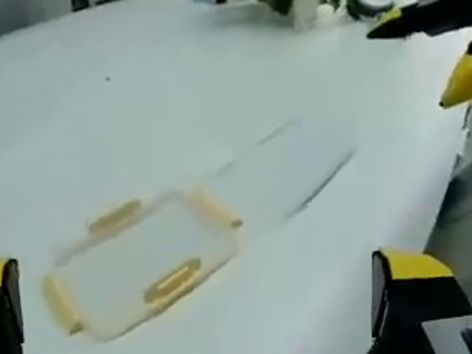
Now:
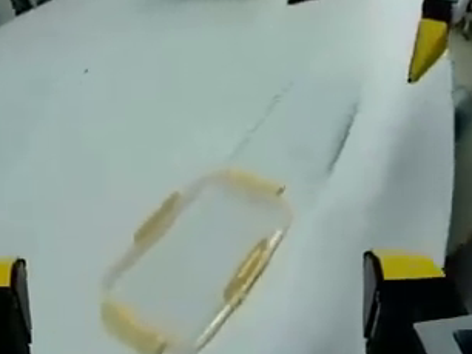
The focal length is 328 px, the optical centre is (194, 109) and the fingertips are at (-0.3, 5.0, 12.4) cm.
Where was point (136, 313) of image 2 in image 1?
[69, 292]
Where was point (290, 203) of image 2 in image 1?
[240, 238]
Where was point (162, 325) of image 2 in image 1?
[85, 309]
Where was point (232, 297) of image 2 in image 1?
[152, 302]
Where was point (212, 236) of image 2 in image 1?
[158, 246]
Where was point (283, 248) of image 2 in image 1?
[221, 274]
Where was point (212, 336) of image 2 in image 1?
[129, 330]
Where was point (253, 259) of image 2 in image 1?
[180, 274]
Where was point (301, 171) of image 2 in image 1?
[264, 210]
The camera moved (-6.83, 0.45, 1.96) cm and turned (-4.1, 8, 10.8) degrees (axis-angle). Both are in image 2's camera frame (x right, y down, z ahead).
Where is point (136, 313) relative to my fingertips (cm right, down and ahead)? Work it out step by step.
In image 1: (69, 292)
Lens distortion: too large to triangulate
Estimated depth ~ 23.1 cm
Right of the camera ~ -4.9 cm
Down from the camera ~ 17.0 cm
From the fingertips = (right, down, depth) - fingertips = (-4.9, 17.0, 23.1) - (-0.3, 5.0, 12.4) = (-4.6, 12.0, 10.7) cm
Between the fingers? no
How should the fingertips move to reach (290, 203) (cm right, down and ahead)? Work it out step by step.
In image 1: (240, 238)
Lens distortion: small
Without the rotation = (240, 238) rotated by (4.1, -8, -10.8) degrees = (214, 204)
Parallax in x = 214 - 290 = -76 px
Pixels from centre = 214 - 194 = 20 px
Depth = (focal length * move right - pixels from centre * move ahead) / parallax = (328 * (-6.83) - 20 * 1.96) / (-76) = (-2240.24 - 39.2) / (-76) = -2279.44 / (-76) = 30.0 cm
Right of the camera ~ 9.3 cm
Down from the camera ~ 9.2 cm
From the fingertips = (right, down, depth) - fingertips = (9.3, 9.2, 30.0) - (-0.3, 5.0, 12.4) = (9.6, 4.2, 17.6) cm
Between the fingers? no
